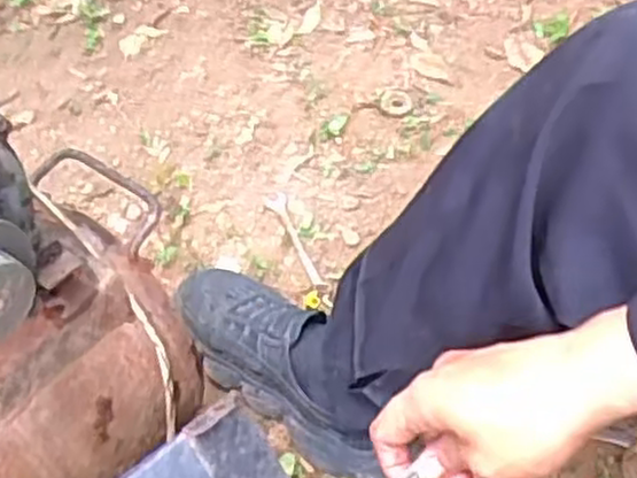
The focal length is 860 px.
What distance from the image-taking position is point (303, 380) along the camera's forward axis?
0.79 metres

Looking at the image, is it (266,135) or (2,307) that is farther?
(266,135)

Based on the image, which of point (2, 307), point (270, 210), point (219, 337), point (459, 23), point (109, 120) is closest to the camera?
point (2, 307)

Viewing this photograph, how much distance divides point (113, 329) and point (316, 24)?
0.80 meters

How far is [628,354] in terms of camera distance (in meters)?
0.41

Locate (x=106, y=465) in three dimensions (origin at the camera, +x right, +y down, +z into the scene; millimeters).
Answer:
(-158, 169, 635)

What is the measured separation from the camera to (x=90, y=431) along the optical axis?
62.1cm

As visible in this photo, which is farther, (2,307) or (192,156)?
(192,156)

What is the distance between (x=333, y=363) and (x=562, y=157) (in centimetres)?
33.2

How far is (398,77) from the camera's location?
48.26 inches

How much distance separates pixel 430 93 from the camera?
3.930ft

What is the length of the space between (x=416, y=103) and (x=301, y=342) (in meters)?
0.50

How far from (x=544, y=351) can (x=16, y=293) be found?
27.6cm

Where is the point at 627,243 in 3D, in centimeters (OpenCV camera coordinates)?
(17.2, 0.2, 48.1)

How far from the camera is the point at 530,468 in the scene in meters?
0.44

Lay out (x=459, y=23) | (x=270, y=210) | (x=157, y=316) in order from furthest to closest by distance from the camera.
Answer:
(x=459, y=23) → (x=270, y=210) → (x=157, y=316)

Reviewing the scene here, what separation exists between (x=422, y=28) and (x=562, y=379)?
3.150 feet

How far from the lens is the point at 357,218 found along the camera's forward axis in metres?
1.05

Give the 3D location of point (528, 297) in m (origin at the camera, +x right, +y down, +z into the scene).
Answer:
(0.136, 0.037, 0.557)

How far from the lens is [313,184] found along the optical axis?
1.09 m

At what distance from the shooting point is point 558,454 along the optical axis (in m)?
0.43

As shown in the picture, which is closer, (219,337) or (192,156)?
(219,337)

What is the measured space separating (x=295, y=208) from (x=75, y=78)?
41.3 cm
